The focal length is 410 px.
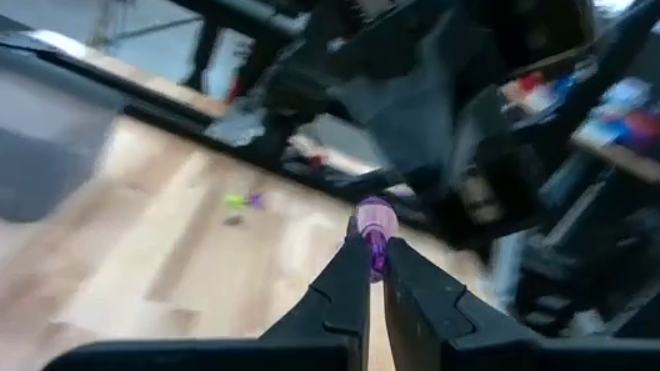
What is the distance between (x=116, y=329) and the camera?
0.958ft

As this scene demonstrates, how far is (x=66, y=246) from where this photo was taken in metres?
0.334

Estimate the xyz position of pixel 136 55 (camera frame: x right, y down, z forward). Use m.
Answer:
(-1.406, -0.947, 2.964)

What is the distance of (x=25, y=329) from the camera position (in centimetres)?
26.7

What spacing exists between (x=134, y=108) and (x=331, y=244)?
32.2 cm

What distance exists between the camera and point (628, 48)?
0.482 m

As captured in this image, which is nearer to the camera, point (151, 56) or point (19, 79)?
point (19, 79)

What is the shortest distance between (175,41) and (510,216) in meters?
3.884

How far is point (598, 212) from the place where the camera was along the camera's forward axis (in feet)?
8.109

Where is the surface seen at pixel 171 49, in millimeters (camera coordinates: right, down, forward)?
(-1303, -1124, 3354)

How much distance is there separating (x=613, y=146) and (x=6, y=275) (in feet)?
7.320

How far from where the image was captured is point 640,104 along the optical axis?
2.059 meters

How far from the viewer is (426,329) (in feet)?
0.213

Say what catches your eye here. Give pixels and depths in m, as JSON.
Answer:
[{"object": "purple trinket", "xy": [374, 222], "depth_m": 0.110}]

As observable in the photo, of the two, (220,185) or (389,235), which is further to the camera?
(220,185)

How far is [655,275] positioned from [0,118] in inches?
33.30

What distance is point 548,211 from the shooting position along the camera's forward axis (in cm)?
19.8

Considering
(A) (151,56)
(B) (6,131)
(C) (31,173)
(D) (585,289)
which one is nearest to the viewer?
(C) (31,173)
